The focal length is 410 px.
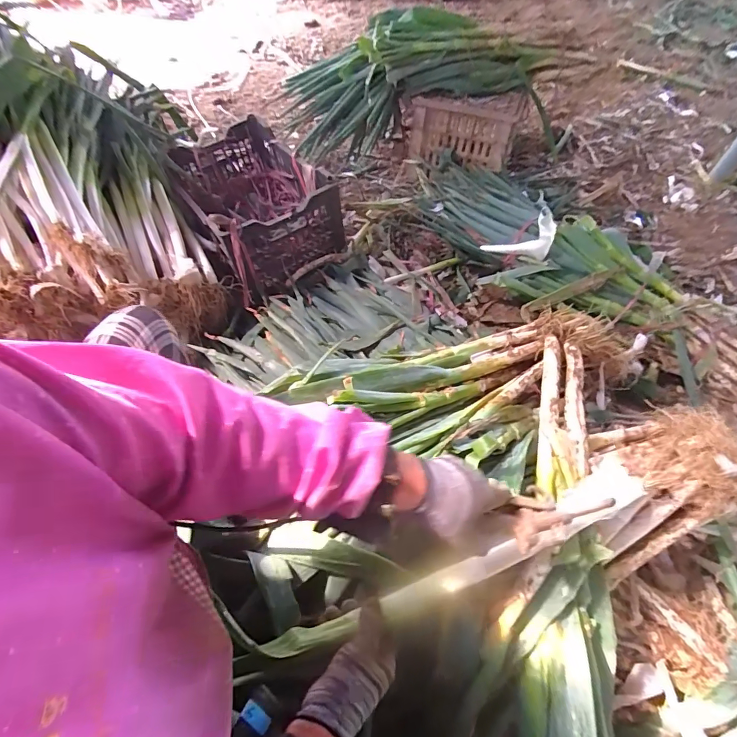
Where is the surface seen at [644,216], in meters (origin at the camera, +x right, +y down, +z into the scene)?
(0.943, -0.520, 1.414)

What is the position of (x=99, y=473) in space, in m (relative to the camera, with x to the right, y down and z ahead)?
(-0.166, 0.064, 0.255)

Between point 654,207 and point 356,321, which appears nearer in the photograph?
point 356,321

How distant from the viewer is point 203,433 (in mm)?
324

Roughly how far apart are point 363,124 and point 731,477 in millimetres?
1328

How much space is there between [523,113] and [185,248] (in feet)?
3.520

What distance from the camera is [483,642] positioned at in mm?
510

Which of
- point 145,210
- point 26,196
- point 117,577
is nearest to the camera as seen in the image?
point 117,577

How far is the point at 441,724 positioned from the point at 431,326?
736 mm

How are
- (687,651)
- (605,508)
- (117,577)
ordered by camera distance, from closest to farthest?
1. (117,577)
2. (605,508)
3. (687,651)

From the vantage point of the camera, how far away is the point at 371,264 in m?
1.144

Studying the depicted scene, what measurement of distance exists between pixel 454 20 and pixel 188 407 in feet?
4.611

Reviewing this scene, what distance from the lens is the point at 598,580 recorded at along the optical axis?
54.9cm

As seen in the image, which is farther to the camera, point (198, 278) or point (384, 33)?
point (384, 33)

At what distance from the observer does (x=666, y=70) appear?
81.51 inches

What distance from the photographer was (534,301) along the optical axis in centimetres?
108.1

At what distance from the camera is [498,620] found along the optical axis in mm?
512

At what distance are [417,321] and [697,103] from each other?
1994 mm

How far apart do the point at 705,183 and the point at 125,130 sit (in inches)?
76.58

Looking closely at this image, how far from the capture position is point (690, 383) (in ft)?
3.315

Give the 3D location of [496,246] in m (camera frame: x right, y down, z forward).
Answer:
(0.357, -0.338, 1.151)

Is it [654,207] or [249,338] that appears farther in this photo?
[654,207]

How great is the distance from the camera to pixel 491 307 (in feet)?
3.925
